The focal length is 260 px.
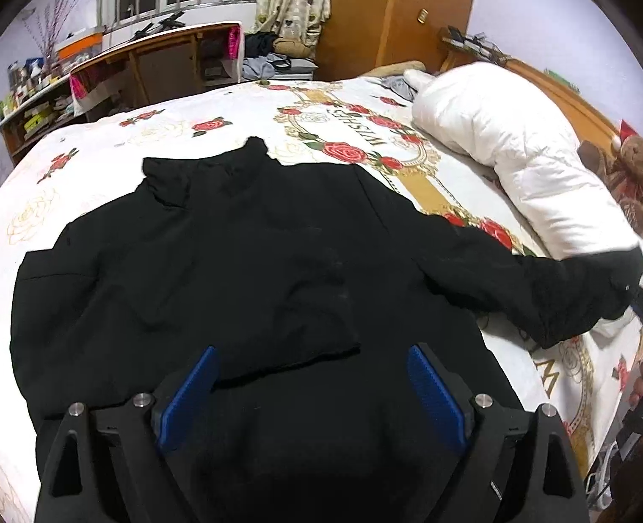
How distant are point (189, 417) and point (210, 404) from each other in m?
0.119

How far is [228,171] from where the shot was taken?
324mm

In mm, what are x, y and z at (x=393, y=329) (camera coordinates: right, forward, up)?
(68, 233, -64)

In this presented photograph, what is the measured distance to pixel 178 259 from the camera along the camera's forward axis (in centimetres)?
24.7

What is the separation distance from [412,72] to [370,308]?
3.831 feet

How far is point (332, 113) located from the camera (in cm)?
68.7

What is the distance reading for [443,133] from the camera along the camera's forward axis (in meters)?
0.587

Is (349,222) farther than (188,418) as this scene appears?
Yes

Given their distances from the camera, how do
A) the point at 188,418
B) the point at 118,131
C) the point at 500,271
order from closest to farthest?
the point at 188,418
the point at 500,271
the point at 118,131

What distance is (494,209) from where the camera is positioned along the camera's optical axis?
48.7 centimetres

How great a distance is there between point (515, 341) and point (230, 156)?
0.488m

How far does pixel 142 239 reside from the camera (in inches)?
9.93

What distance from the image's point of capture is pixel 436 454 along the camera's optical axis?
0.524 ft

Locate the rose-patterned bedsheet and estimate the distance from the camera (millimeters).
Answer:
(103,152), 462 millimeters

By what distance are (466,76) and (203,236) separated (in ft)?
2.751

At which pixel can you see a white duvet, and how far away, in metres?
[506,152], 0.442 metres

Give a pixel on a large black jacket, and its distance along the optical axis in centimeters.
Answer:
(247, 270), 22.3 centimeters

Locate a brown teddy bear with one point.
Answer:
(628,169)

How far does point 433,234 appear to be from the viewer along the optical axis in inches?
12.45

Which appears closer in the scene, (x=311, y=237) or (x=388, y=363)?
(x=388, y=363)

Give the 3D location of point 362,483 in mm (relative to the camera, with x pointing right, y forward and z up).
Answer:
(34, 143, -167)
